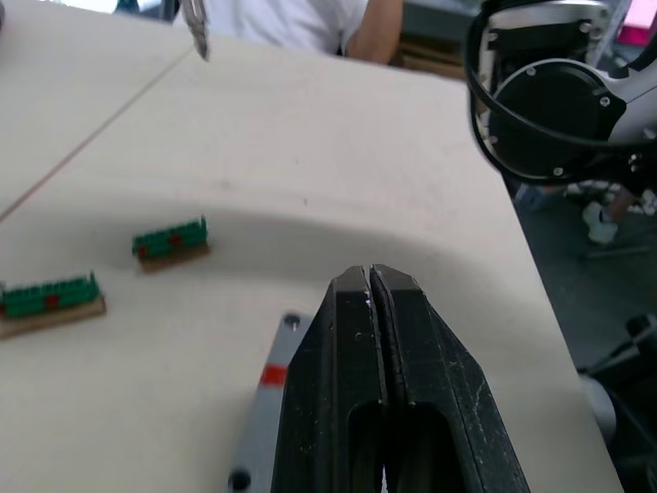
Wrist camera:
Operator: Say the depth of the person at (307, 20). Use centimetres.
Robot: 87.9
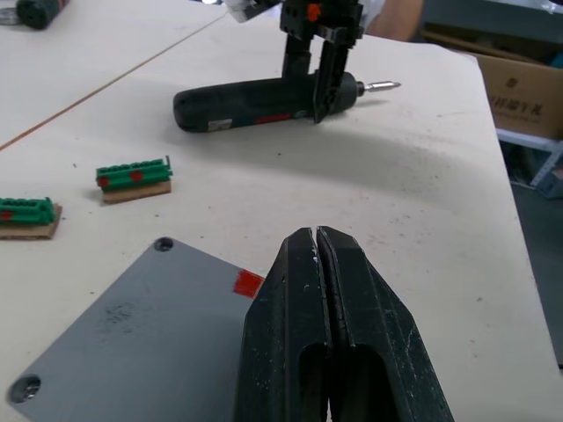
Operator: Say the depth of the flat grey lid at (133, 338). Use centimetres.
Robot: 11.5
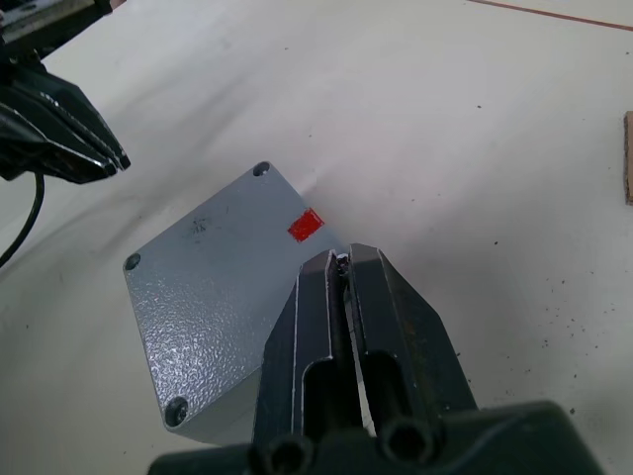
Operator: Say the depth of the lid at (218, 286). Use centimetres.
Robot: 12.5
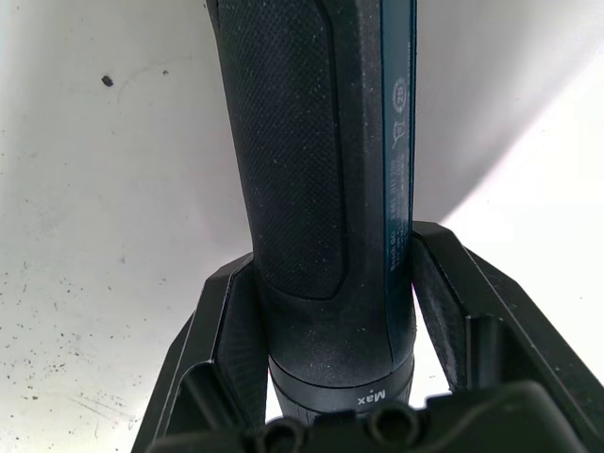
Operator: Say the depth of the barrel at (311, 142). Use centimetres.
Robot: 6.4
